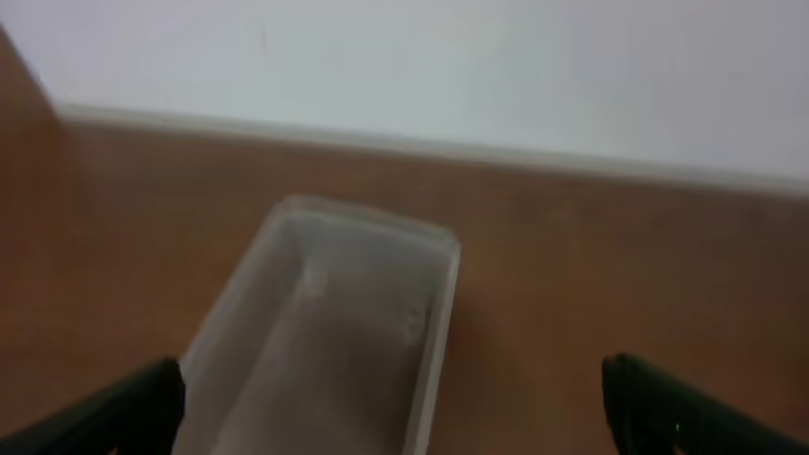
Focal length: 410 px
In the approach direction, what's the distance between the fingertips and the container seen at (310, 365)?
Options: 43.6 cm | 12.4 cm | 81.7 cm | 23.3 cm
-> 23.3 cm
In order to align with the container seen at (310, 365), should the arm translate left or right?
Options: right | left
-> left
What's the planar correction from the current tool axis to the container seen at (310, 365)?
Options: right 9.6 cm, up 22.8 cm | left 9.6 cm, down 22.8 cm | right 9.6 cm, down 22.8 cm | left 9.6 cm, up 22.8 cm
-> left 9.6 cm, down 22.8 cm
